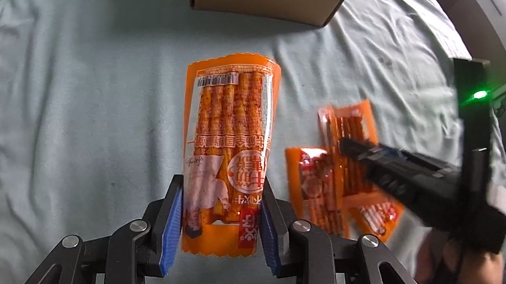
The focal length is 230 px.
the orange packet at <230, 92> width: 40 mm
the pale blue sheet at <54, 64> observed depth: 209 mm
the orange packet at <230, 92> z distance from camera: 113 mm
